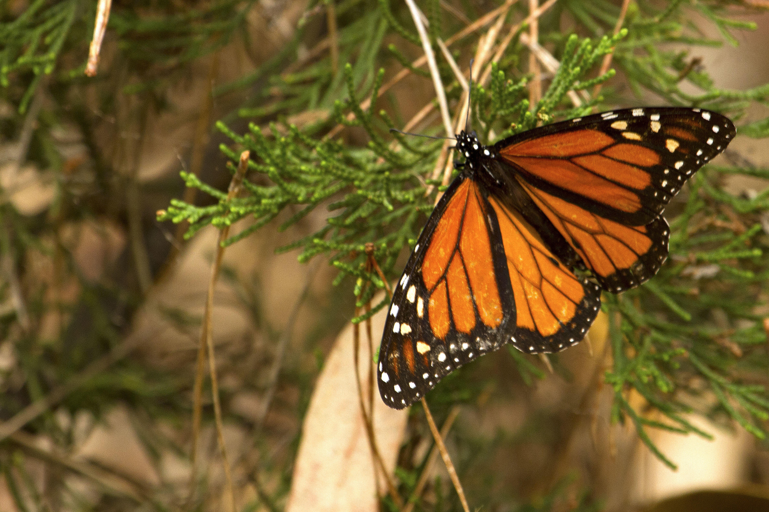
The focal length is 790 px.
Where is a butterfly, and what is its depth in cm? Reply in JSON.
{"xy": [539, 237], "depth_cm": 17.1}
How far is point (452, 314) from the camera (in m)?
0.157
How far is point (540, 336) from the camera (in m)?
0.159
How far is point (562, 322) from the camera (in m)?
0.160
